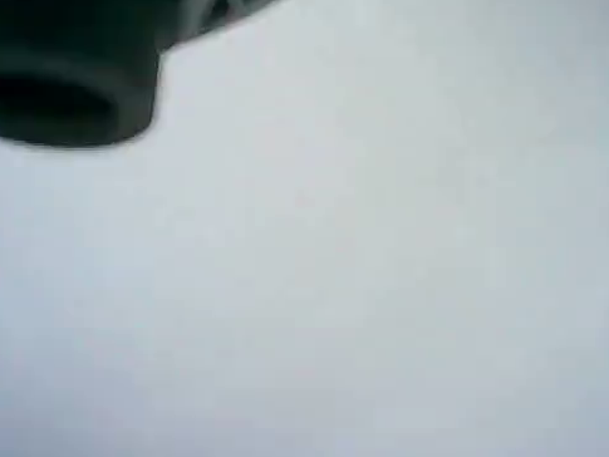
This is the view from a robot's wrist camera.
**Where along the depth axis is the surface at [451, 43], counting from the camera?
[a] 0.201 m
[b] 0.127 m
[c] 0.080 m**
a

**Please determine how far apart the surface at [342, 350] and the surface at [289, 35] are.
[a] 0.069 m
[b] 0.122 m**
b

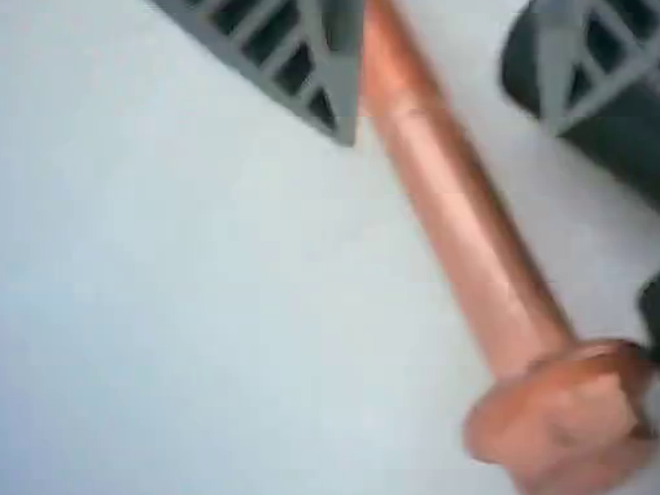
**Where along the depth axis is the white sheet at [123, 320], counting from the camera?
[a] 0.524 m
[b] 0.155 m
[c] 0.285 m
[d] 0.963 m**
b

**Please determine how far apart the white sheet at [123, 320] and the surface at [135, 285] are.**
0.011 m

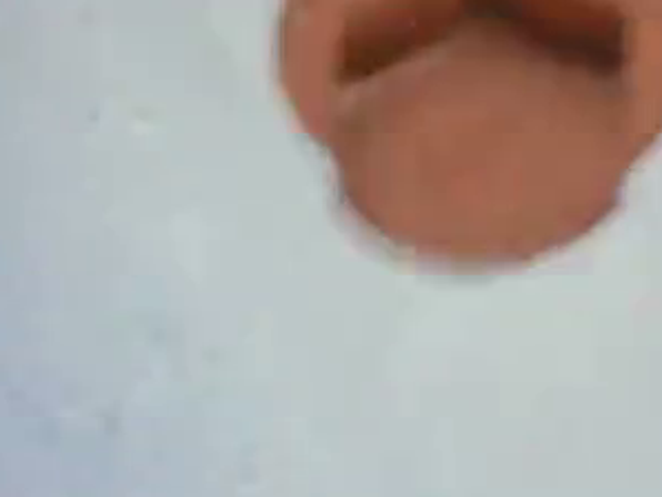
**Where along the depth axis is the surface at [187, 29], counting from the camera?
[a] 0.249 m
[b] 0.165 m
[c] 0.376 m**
a

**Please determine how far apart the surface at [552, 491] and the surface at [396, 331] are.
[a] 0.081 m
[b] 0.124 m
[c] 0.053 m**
c

